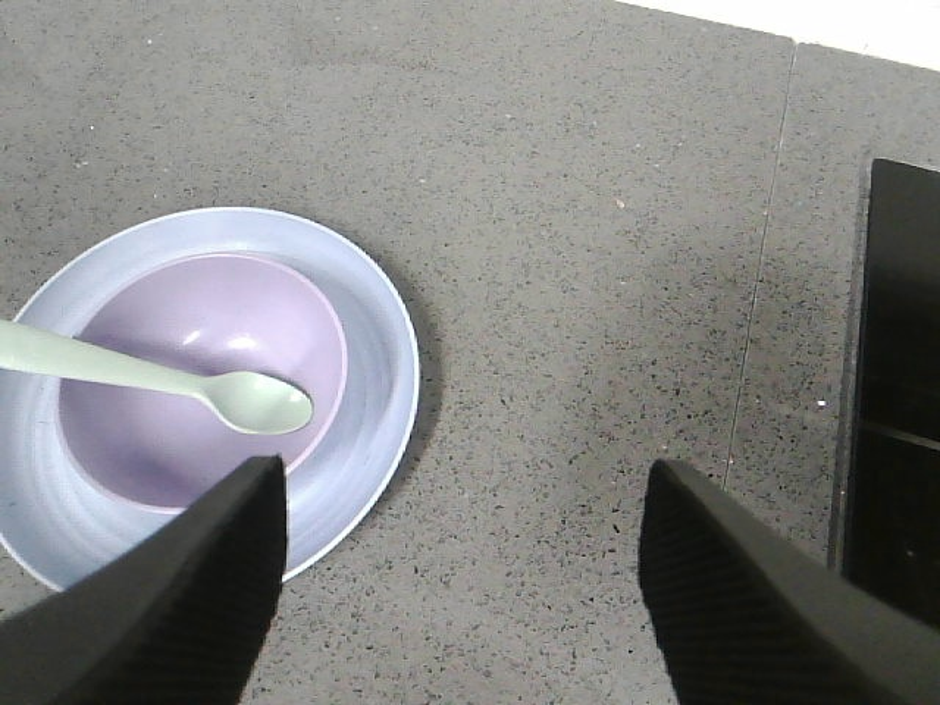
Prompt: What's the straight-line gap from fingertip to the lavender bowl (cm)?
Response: 31.6 cm

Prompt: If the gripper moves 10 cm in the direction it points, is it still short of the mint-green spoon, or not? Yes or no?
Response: Yes

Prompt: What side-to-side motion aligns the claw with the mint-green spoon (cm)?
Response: Left: 10.8 cm

